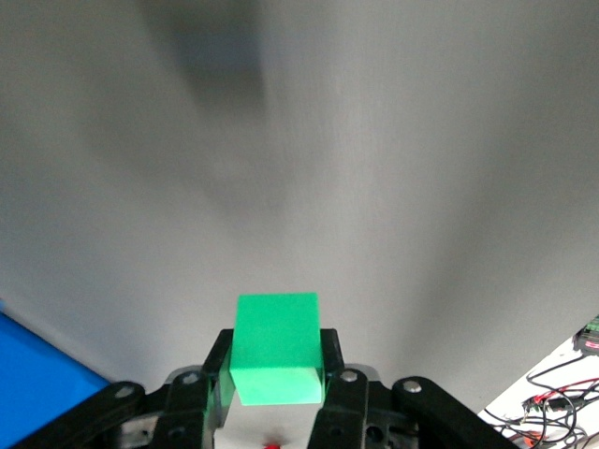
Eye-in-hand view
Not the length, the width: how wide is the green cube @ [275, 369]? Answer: 3.3 cm or so.
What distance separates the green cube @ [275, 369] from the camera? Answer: 13.1 cm or so.
